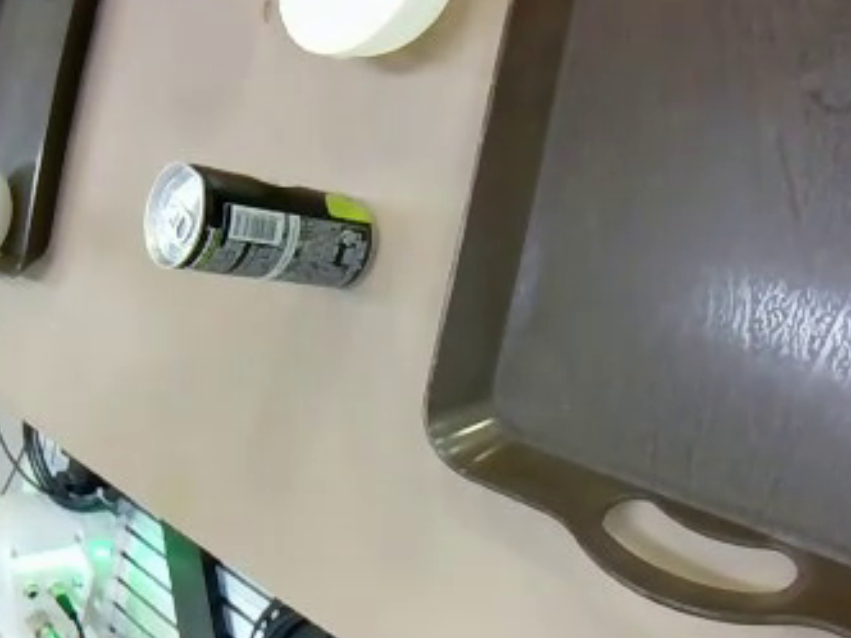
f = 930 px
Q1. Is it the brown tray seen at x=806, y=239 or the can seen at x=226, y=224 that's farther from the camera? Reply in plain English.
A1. Depth comparison of the brown tray seen at x=806, y=239 and the can seen at x=226, y=224: the farther is the can.

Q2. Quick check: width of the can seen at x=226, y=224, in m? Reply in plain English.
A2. The estimated width of the can seen at x=226, y=224 is 0.047 m.

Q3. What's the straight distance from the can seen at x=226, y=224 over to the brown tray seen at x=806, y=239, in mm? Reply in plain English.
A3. Taking depth into account, the can seen at x=226, y=224 and the brown tray seen at x=806, y=239 are 257 mm apart.

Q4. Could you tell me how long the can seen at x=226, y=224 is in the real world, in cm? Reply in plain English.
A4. Along its longest axis, the can seen at x=226, y=224 measures 11.9 cm.

